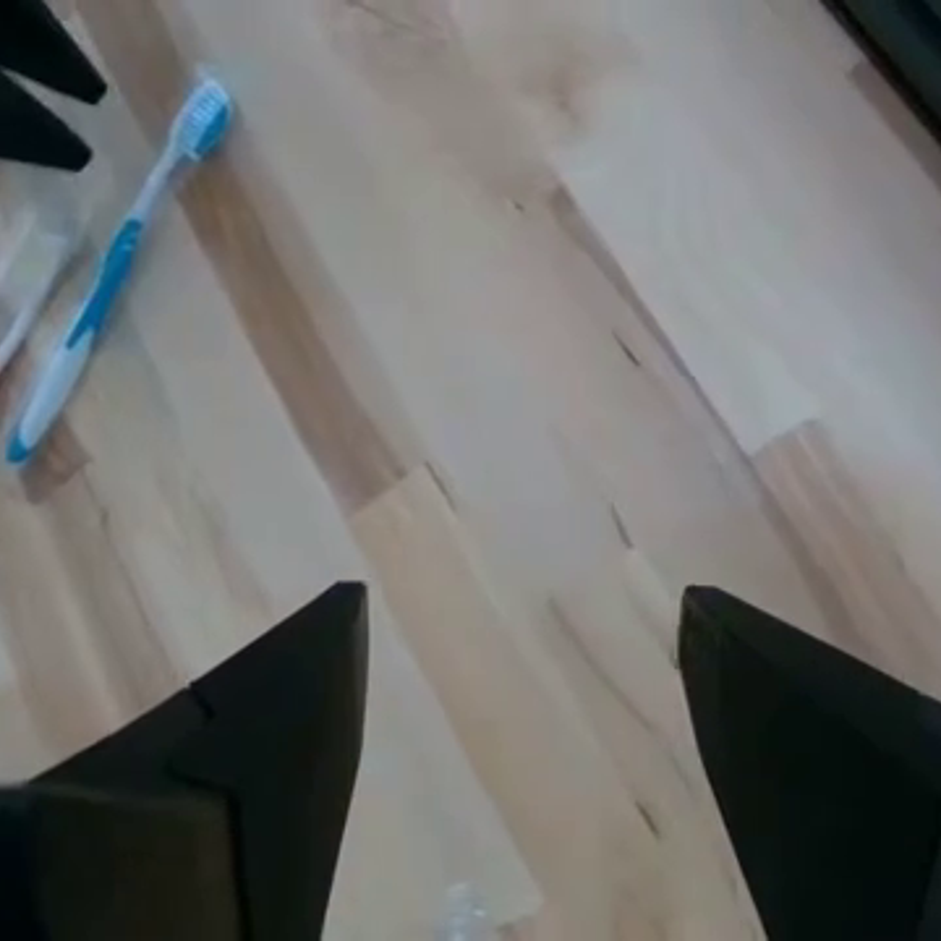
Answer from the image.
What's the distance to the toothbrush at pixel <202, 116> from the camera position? 33.8 cm
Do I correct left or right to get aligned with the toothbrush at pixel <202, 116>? left
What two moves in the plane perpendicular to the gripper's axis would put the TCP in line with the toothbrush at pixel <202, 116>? 10.8 cm to the left; 7.1 cm up
